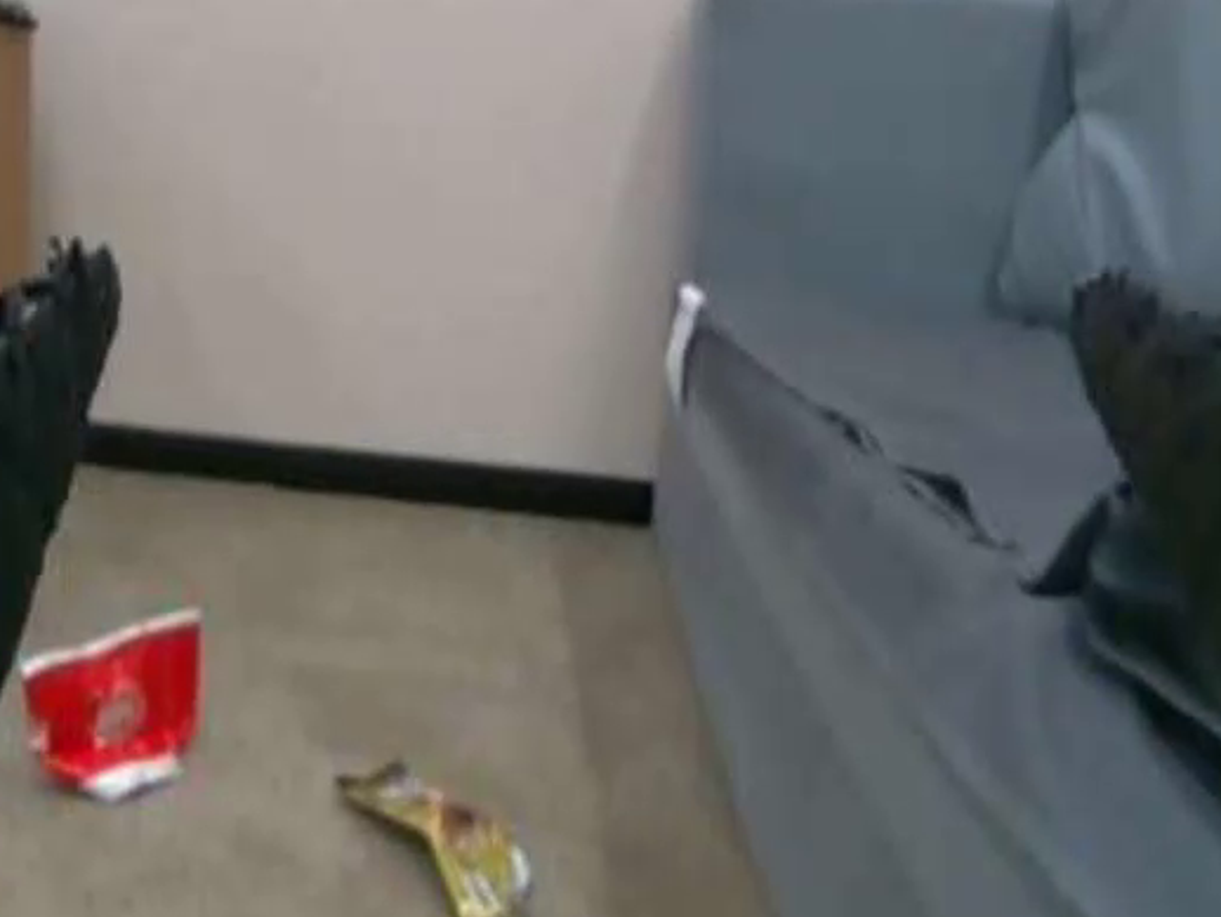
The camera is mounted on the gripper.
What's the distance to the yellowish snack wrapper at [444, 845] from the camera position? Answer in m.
roughly 0.883 metres

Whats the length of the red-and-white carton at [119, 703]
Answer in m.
roughly 0.144 metres

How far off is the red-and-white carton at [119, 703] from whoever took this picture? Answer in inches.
roughly 37.3 inches

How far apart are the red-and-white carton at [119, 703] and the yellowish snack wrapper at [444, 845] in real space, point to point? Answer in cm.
roughly 28.7 centimetres

